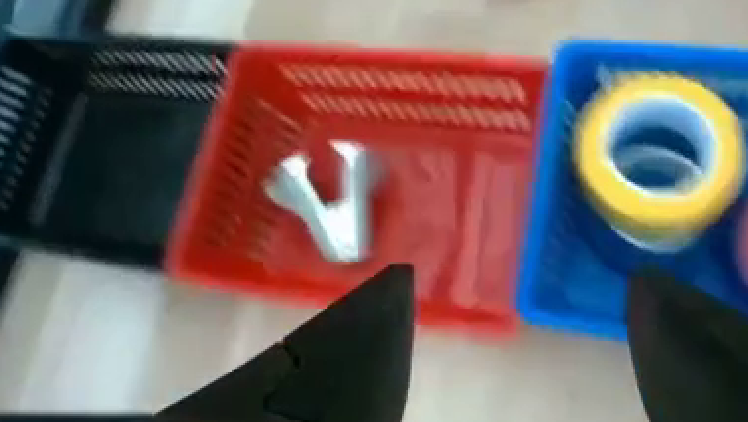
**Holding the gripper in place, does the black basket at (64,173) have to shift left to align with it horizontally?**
no

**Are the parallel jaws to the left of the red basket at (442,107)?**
no

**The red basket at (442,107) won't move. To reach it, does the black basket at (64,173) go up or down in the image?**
up

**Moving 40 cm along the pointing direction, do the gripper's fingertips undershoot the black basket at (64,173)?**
no

